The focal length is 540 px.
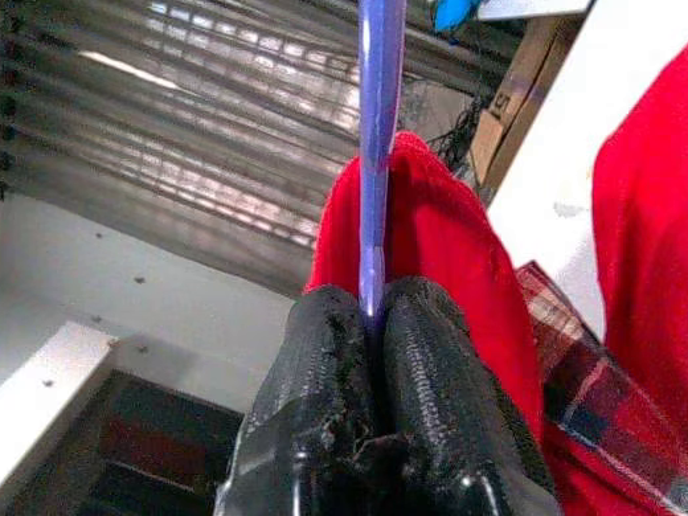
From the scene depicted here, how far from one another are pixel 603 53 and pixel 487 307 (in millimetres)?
467

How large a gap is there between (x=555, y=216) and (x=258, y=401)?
45.4cm

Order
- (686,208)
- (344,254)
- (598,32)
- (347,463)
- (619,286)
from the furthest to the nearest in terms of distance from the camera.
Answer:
(598,32) > (619,286) > (686,208) > (344,254) > (347,463)

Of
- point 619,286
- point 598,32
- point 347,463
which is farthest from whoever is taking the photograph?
point 598,32

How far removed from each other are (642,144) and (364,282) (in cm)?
23.0

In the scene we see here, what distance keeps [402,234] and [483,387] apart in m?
0.06

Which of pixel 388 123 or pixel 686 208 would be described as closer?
pixel 388 123

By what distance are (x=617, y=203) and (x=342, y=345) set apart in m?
0.25

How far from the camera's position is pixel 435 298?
0.283 ft

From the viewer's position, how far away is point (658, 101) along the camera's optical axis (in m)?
0.26

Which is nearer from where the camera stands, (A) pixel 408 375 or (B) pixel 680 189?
(A) pixel 408 375

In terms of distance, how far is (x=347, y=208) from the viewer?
11.5 cm

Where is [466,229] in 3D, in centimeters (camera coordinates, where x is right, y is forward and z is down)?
(2.9, 12.6, -0.7)

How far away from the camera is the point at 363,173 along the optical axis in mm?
81

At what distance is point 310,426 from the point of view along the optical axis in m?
0.06

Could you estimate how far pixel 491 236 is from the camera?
0.13 meters

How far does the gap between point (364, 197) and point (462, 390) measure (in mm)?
33

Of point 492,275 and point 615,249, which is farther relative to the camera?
point 615,249

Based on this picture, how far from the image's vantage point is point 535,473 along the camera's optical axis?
0.198 feet

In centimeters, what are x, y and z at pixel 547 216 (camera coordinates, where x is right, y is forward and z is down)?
(18.7, 49.3, -3.8)

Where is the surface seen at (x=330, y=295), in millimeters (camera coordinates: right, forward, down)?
(-2, 86, 6)

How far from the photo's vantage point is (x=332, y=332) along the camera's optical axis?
0.07m

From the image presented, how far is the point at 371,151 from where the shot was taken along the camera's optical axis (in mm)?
78
